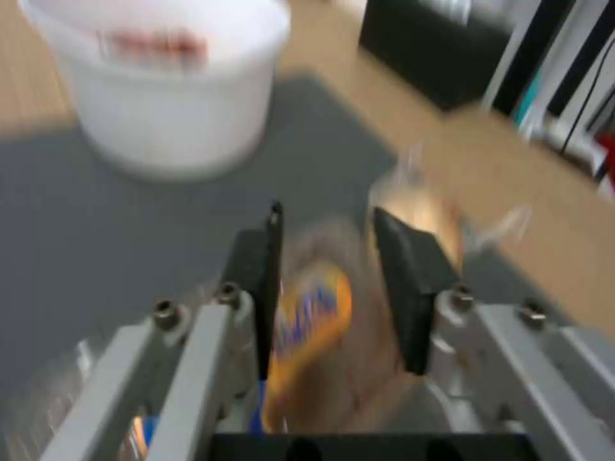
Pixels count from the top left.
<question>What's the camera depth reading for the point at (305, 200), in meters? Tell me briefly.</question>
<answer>Close to 0.318 metres.</answer>
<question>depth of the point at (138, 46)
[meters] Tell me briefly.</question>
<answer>Maybe 0.370 metres.</answer>
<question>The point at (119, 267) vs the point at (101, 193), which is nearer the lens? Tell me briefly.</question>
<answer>the point at (119, 267)</answer>
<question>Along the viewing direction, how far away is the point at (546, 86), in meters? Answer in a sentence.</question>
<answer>It's about 1.024 metres away.</answer>
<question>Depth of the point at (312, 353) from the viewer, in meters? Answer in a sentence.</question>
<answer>The depth is 0.221 metres.</answer>
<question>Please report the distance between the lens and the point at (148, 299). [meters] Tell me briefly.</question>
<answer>Depth: 0.230 metres.</answer>
